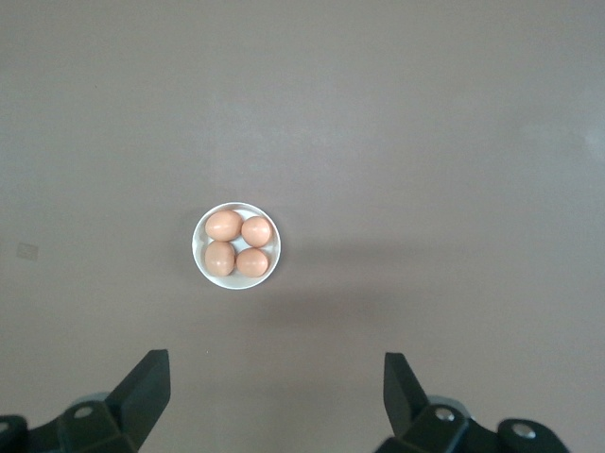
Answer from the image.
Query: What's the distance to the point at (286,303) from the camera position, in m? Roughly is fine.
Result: 0.55
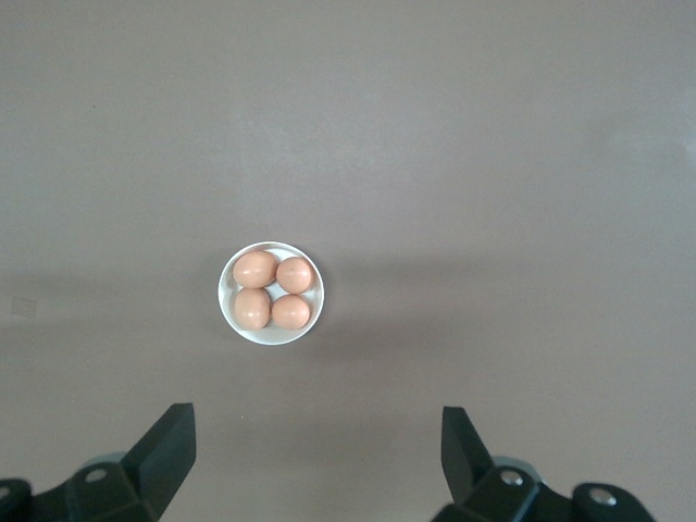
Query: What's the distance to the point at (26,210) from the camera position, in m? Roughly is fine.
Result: 0.50
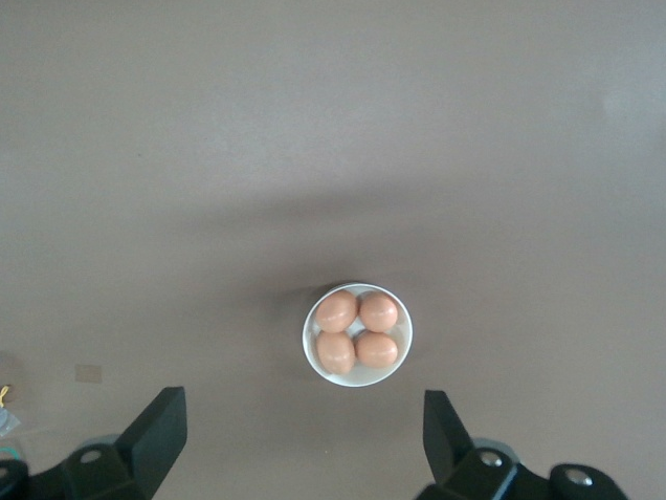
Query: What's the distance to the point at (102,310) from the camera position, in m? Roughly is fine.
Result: 0.46
